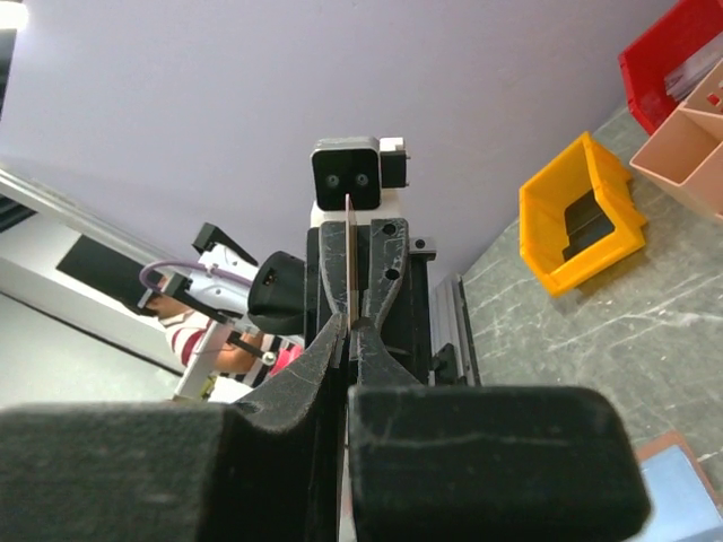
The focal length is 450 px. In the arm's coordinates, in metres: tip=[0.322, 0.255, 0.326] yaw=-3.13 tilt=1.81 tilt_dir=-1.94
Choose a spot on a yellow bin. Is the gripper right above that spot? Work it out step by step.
Yellow bin: pixel (593, 181)
Where the gripper would land: right of the image
Offset right in the image ≈ 0.105 m (measured parallel to the ground, though from here the point appears left of the landing spot)
Offset up in the image ≈ 0.362 m
Image right, in the arm's axes = (cos(yaw), sin(yaw)) = (cos(-3.13), sin(-3.13)) = (-1.000, -0.012)
Image up, in the arm's axes = (-sin(yaw), cos(yaw)) = (0.012, -1.000)
Move = offset right × image right + offset up × image up = 0.105 × (-1.000, -0.012) + 0.362 × (0.012, -1.000) = (-0.101, -0.363) m
Goal = tip + move = (0.322, 0.255) + (-0.101, -0.363) = (0.221, -0.108) m
Distance to move = √((-0.101)² + (-0.363)²) = 0.377 m
Lined up (within 0.02 m)? 0.377 ≥ 0.02, so no
